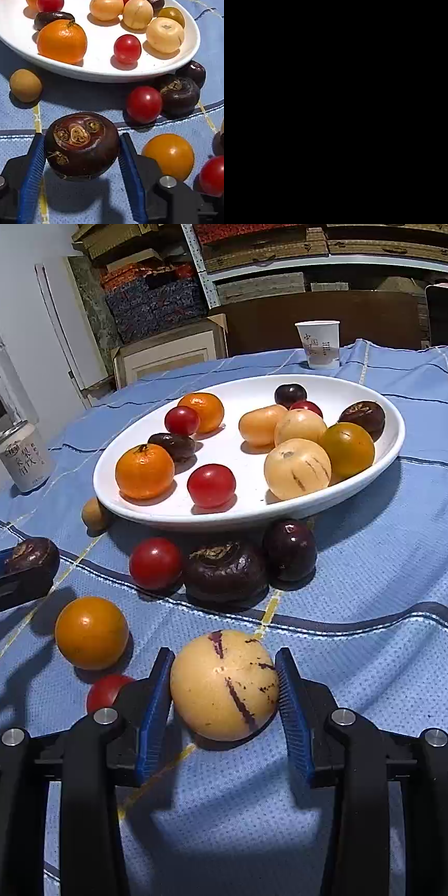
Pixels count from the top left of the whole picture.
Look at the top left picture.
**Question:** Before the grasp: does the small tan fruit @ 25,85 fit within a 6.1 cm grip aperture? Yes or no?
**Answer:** yes

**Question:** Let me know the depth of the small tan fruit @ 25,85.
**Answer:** 17.7 cm

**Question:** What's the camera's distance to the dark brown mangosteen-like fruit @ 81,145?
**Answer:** 10.7 cm

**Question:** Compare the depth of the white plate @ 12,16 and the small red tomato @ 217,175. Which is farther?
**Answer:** the white plate

